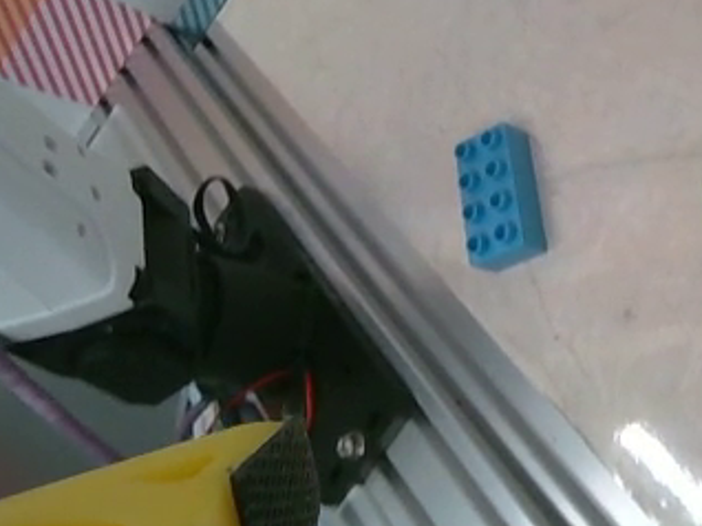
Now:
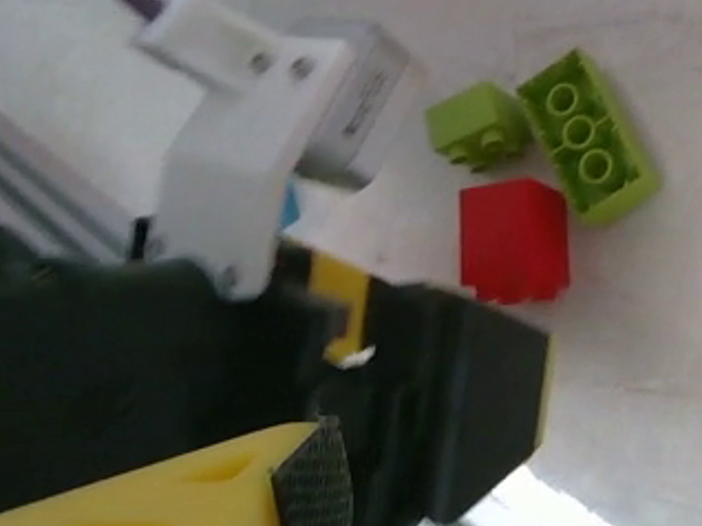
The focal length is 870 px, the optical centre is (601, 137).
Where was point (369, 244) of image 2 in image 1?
[619, 295]
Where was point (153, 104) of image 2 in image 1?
[410, 101]
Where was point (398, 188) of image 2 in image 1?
[656, 244]
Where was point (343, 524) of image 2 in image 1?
on the gripper
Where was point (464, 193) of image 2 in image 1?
out of view
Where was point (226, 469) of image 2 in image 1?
on the gripper
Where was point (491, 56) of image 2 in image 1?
out of view
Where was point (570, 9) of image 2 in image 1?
out of view
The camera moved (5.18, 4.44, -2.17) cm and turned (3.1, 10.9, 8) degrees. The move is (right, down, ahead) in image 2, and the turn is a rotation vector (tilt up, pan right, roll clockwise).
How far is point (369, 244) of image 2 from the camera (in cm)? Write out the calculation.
Match in image 1: (619, 295)
Lens distortion: small
Without the rotation = (619, 295) rotated by (-3.1, -10.9, -8) degrees = (478, 354)
Shift in y = 354 − 244 = 110 px
Pixels from centre = 354 − 137 = 217 px
Depth = (focal length × move down − pixels from centre × move ahead) ÷ shift = (870 × 4.44 − 217 × (-2.17)) ÷ 110 = (3862.8 − (-470.89)) ÷ 110 = 4333.69 ÷ 110 = 39.4 cm
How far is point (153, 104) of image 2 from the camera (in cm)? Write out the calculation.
Match in image 1: (410, 101)
Lens distortion: small
Without the rotation = (410, 101) rotated by (-3.1, -10.9, -8) degrees = (227, 188)
Shift in y = 188 − 104 = 84 px
Pixels from centre = 188 − 137 = 51 px
Depth = (focal length × move down − pixels from centre × move ahead) ÷ shift = (870 × 4.44 − 51 × (-2.17)) ÷ 84 = (3862.8 − (-110.67)) ÷ 84 = 3973.47 ÷ 84 = 47.3 cm
